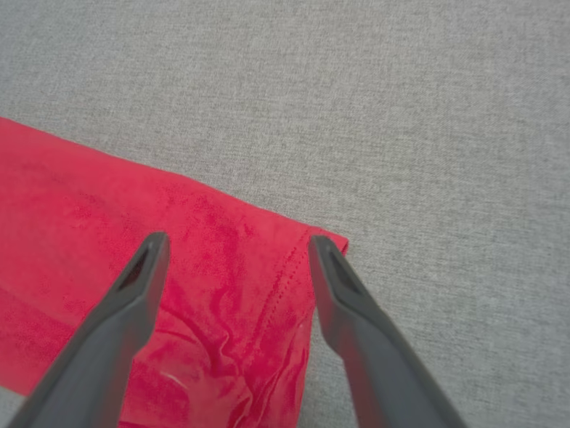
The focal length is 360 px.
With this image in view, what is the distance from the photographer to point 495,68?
0.652 ft

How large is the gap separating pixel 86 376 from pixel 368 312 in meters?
0.058

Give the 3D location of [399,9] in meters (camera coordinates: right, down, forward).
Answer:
(0.066, -0.120, 0.218)

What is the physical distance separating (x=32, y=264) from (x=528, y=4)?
12.23 inches

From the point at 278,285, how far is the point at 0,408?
0.175 m

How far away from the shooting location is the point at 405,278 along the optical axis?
0.170 metres

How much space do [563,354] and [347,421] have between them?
90mm

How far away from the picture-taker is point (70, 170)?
0.621ft

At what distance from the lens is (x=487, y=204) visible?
0.176m

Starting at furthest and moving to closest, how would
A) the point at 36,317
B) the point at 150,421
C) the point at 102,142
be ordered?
the point at 102,142 > the point at 36,317 > the point at 150,421

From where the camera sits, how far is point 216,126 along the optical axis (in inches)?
7.89

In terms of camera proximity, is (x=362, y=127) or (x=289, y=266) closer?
(x=289, y=266)

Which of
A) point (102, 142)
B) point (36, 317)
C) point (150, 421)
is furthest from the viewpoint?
point (102, 142)

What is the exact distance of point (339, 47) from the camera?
21.1cm

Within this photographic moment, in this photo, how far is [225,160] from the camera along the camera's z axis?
19.3 cm

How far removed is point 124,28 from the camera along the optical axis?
23.5 centimetres

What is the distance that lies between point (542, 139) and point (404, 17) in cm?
9.9

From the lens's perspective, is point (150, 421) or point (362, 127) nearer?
point (150, 421)

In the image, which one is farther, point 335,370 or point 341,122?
point 341,122

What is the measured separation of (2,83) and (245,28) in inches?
7.33

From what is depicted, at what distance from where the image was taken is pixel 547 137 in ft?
0.605

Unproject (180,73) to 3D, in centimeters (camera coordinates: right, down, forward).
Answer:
(-6.5, -8.8, 21.5)

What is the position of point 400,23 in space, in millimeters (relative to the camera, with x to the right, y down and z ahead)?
(65, -109, 214)
